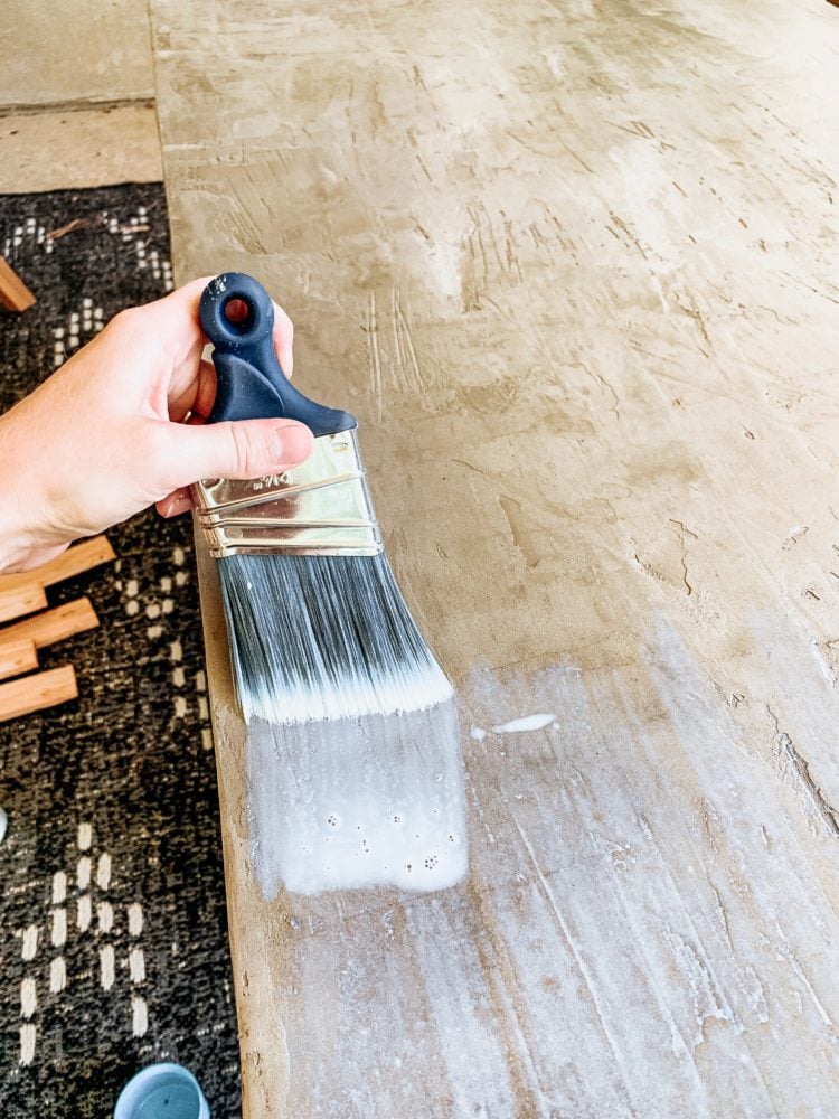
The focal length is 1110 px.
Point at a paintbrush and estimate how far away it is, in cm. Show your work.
Pixel: (301, 547)
Edge pixels: (224, 275), (351, 715)
Apparent size = sqrt((351 - 224)**2 + (715 - 275)**2) = 458 px
Actual size ~ 16.5 cm
Depth = focal length * actual size / apparent size = 1110 * 16.5 / 458 = 40.0 cm
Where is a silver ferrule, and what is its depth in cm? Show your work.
Pixel: (293, 508)
Edge pixels: (199, 522), (369, 497)
Apparent size = sqrt((369 - 199)**2 + (522 - 497)**2) = 172 px
Actual size ~ 6.2 cm
Depth = focal length * actual size / apparent size = 1110 * 6.2 / 172 = 40.0 cm
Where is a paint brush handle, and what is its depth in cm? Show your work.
Pixel: (255, 360)
Edge pixels: (207, 284), (316, 434)
Apparent size = sqrt((316 - 207)**2 + (434 - 284)**2) = 185 px
Actual size ~ 6.5 cm
Depth = focal length * actual size / apparent size = 1110 * 6.5 / 185 = 39.0 cm
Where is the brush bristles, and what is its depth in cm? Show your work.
Pixel: (324, 638)
Edge pixels: (224, 600), (450, 687)
Apparent size = sqrt((450 - 224)**2 + (687 - 600)**2) = 242 px
Actual size ~ 8.8 cm
Depth = focal length * actual size / apparent size = 1110 * 8.8 / 242 = 40.4 cm
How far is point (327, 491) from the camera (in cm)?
39.9
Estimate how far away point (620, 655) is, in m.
0.41
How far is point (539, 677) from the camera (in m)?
0.40
